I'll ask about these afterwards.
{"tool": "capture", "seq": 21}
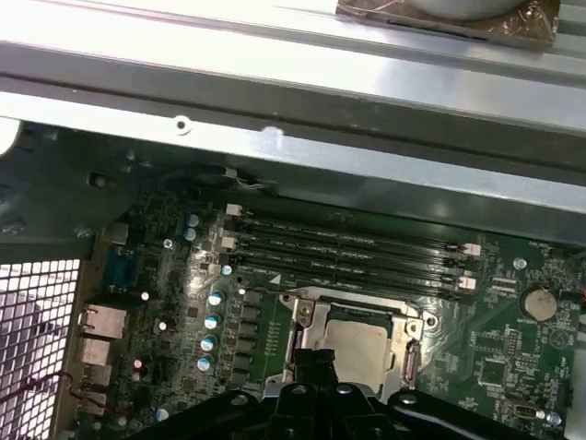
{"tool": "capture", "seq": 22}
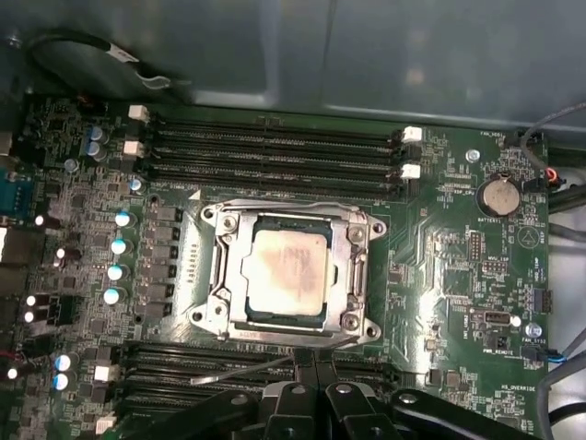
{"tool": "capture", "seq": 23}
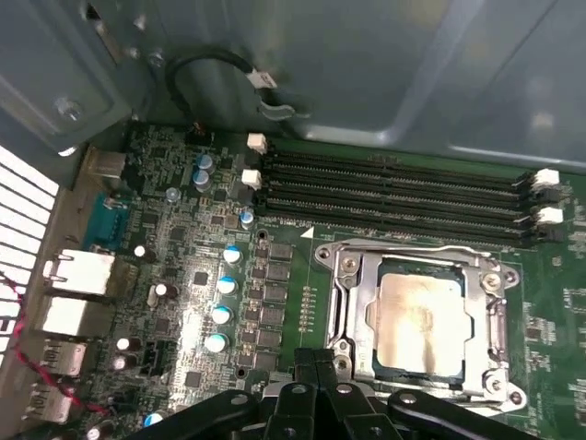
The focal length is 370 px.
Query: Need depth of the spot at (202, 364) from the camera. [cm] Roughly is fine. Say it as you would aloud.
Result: Seventeen centimetres.
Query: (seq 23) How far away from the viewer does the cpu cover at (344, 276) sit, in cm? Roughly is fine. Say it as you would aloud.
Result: Eighteen centimetres.
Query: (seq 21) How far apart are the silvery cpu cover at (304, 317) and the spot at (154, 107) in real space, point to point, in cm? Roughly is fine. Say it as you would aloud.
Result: Seventeen centimetres.
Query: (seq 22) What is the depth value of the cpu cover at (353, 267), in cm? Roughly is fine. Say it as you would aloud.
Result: Nineteen centimetres.
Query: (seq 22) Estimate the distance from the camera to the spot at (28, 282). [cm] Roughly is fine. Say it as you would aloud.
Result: Twenty centimetres.
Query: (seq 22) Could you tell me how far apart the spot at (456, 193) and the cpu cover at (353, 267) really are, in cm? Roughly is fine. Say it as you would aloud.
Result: Seven centimetres.
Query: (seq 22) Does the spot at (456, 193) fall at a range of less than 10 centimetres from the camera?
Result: No.
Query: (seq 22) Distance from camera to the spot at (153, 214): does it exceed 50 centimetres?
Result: No.
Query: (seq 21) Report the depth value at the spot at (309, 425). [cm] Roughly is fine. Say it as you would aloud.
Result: Nine centimetres.
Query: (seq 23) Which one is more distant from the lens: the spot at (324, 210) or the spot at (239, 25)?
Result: The spot at (324, 210).
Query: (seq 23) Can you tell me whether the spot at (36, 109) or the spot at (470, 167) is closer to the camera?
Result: The spot at (36, 109).
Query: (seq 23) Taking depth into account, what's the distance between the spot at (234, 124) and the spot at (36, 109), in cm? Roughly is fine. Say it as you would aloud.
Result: Ten centimetres.
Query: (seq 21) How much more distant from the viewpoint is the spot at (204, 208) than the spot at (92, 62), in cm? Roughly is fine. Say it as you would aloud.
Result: Fifteen centimetres.
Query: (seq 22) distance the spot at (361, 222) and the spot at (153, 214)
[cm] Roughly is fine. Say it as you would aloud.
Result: Eleven centimetres.
